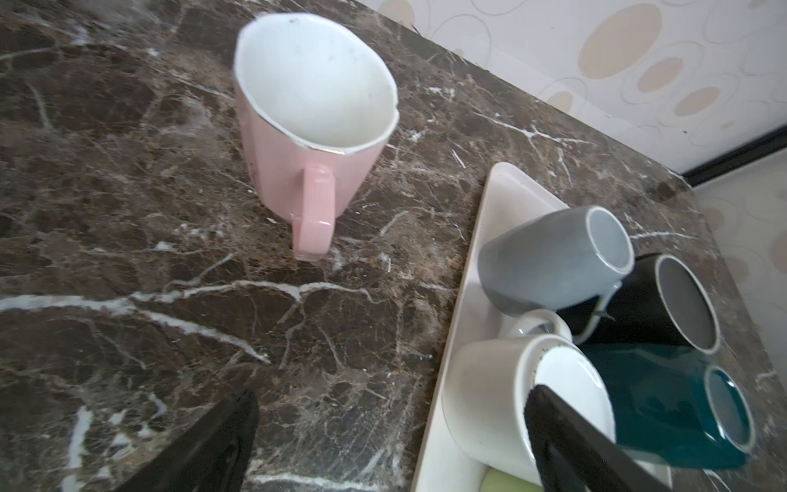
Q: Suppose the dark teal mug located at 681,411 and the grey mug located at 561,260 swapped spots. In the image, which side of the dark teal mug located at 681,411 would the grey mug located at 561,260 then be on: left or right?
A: right
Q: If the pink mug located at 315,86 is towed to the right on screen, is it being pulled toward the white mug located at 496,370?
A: yes
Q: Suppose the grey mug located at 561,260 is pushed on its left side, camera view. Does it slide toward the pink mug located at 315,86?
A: no
